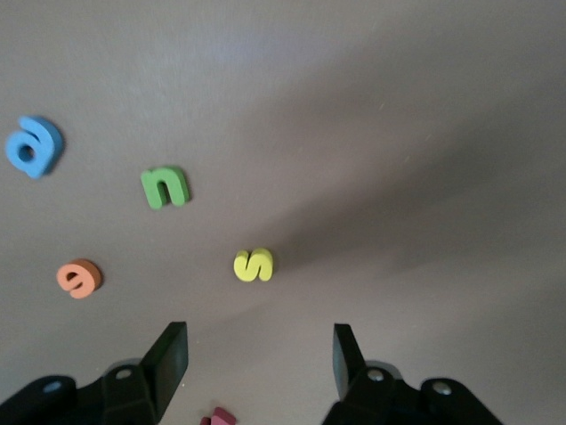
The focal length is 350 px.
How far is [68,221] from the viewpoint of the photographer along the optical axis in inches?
8.91

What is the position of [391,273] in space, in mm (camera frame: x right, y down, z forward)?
(71, 41, 226)

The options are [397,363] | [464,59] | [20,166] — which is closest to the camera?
[464,59]

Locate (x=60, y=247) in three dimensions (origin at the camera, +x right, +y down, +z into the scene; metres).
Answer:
(-0.151, 0.024, 0.233)

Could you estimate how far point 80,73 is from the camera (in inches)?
7.66

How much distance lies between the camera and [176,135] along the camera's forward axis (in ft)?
0.667

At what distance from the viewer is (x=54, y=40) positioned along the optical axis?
0.622 ft

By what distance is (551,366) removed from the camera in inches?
9.65

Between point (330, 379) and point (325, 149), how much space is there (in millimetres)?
174

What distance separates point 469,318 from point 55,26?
311 millimetres

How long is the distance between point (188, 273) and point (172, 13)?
157mm

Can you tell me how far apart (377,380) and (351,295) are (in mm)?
127

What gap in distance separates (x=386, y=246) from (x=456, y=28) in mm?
127

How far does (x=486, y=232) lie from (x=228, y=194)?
163mm

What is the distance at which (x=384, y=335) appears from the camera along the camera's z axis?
0.244m

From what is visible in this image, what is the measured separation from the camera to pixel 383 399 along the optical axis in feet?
0.326

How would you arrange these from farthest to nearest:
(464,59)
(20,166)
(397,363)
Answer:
1. (397,363)
2. (20,166)
3. (464,59)

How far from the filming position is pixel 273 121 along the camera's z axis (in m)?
0.197

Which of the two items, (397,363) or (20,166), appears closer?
(20,166)

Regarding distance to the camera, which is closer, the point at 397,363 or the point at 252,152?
the point at 252,152

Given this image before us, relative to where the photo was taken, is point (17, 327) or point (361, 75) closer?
point (361, 75)

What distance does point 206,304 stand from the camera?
24.3 cm

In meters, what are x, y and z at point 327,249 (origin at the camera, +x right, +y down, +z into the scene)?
(0.029, 0.024, 0.223)
